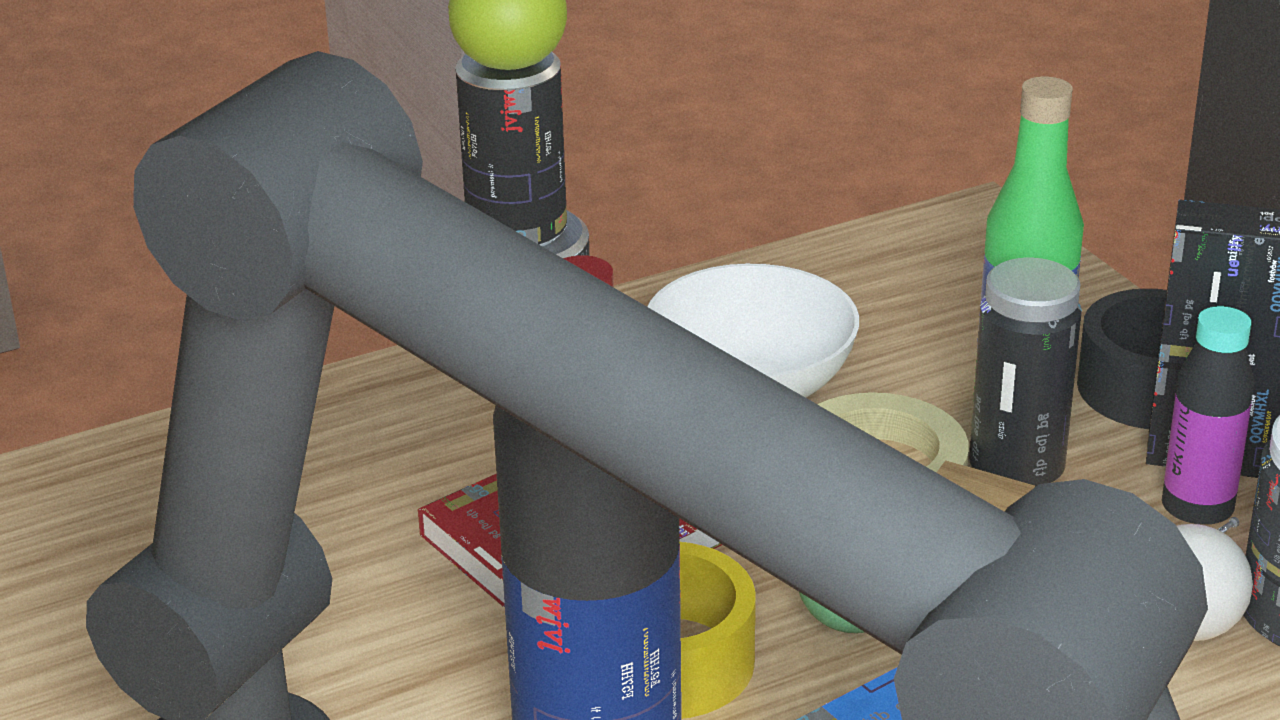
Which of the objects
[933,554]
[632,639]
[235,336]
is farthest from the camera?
[632,639]

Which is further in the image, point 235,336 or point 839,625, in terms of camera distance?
point 839,625

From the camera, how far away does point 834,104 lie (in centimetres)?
370.4

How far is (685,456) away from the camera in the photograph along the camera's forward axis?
2.701 feet

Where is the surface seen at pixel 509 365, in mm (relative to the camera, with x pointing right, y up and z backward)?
(-50, -2, -857)

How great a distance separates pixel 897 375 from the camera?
1.51 meters

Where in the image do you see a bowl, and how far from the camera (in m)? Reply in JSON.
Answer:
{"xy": [767, 319], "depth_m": 1.539}

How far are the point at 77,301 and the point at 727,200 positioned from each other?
977 mm

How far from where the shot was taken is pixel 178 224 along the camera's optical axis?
91.5 cm

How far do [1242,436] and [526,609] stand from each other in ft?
1.61

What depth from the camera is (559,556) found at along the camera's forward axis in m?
1.06

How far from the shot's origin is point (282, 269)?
2.939ft

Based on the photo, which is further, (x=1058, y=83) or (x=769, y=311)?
(x=769, y=311)

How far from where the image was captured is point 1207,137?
1816mm

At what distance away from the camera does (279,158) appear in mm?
890

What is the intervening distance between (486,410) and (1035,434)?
0.36 m

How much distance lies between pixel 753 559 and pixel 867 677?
0.45m

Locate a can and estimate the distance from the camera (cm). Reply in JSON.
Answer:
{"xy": [514, 145], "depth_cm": 140.5}

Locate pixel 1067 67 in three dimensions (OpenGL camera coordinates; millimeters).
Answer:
(724, 495, -3806)
